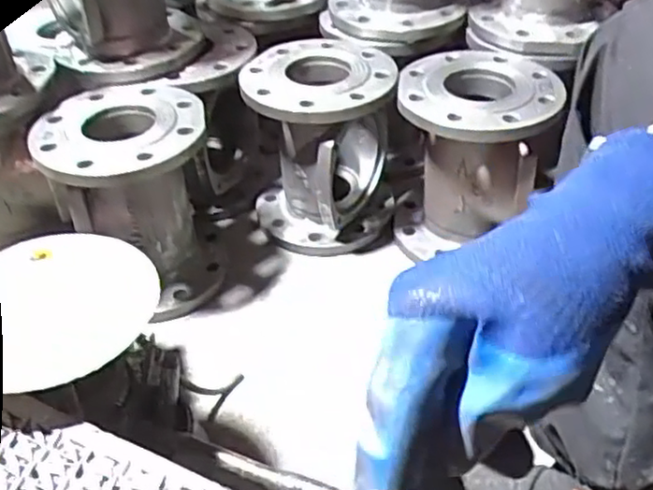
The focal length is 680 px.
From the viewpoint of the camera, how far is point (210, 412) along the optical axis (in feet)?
2.401

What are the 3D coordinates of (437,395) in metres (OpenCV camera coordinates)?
(0.039, 0.053, 0.241)

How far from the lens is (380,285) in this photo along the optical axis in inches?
35.07

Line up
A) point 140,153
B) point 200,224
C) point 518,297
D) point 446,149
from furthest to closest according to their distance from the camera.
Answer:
1. point 200,224
2. point 446,149
3. point 140,153
4. point 518,297

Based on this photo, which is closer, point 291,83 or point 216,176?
point 291,83

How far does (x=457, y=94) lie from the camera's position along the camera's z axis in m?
0.821

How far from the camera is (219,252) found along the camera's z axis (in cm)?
90.6

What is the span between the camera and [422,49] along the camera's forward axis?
3.026 feet

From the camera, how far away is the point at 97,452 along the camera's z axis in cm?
46.4

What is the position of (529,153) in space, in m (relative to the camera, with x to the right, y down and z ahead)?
(0.236, -0.106, 0.796)

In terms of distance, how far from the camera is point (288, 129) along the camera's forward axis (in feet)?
2.738

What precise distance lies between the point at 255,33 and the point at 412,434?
31.82 inches

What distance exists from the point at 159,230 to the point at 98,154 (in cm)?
13.0

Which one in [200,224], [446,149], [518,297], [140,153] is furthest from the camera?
[200,224]

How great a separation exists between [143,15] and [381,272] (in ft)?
1.453

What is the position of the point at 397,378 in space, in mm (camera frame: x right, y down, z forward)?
(25, 47, 240)

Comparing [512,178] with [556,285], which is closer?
[556,285]

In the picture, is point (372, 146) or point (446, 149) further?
point (372, 146)

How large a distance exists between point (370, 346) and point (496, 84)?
0.358 m

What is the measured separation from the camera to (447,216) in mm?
889

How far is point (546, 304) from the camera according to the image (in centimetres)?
22.7

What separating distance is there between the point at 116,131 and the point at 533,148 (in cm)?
47.0

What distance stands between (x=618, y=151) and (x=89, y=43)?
718 mm
